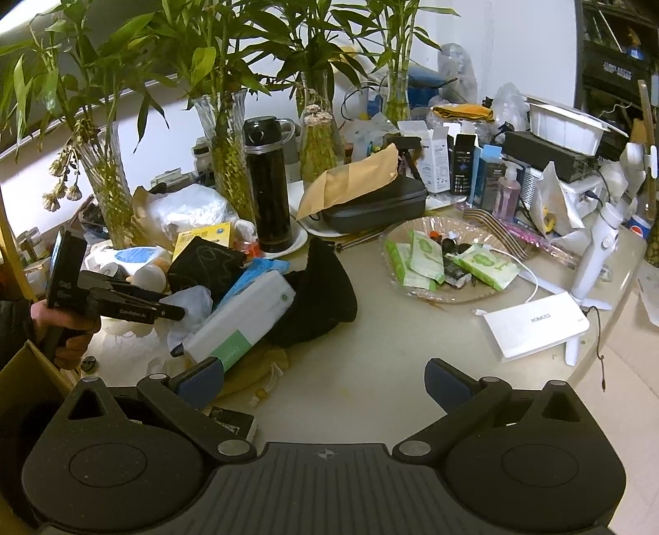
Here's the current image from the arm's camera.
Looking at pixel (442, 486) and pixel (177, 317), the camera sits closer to pixel (442, 486).
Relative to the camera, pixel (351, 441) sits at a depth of 29.5 cm.
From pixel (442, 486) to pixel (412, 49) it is 161.0 cm.
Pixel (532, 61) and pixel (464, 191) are 86.9 cm apart.
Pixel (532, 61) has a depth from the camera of 79.2 cm.
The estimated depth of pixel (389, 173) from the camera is 47.1 cm.
